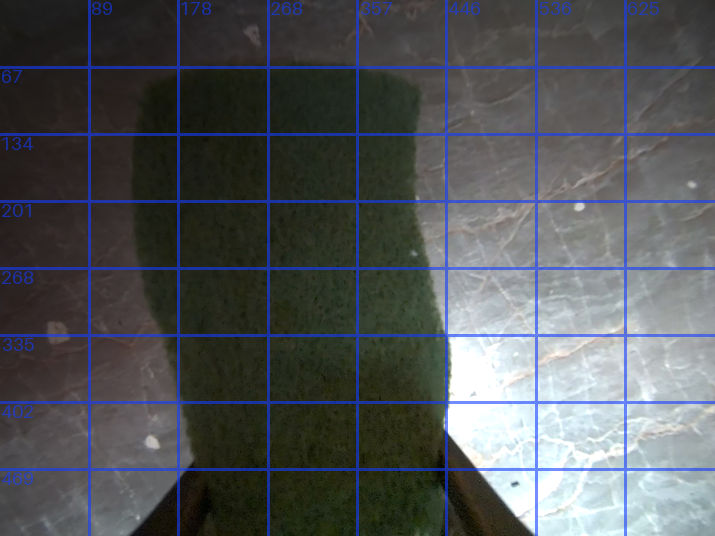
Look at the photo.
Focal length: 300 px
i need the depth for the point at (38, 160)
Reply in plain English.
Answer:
From the viewpoint of this photo, the point at (38, 160) is 0.080m away.
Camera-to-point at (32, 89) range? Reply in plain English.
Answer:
From the viewpoint of this photo, the point at (32, 89) is 0.079m away.
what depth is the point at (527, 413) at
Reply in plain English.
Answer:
In camera coordinates, the point at (527, 413) has a depth of 0.109m.
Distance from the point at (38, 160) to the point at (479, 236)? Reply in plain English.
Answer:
The direct distance between the point at (479, 236) and the point at (38, 160) works out to 0.136m.
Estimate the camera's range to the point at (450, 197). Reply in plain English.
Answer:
The point at (450, 197) appears at a camera distance of 0.098m.
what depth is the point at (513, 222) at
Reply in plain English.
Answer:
The point at (513, 222) appears at a camera distance of 0.102m.
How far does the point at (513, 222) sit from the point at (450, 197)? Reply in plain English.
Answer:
Taking depth into account, the point at (450, 197) and the point at (513, 222) are 0.022m apart.
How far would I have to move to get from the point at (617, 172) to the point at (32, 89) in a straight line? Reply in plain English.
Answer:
The segment joining the point at (617, 172) and the point at (32, 89) has a length of 0.181m.
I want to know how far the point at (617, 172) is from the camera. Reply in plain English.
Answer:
The point at (617, 172) lies at roughly 0.105m from the camera.
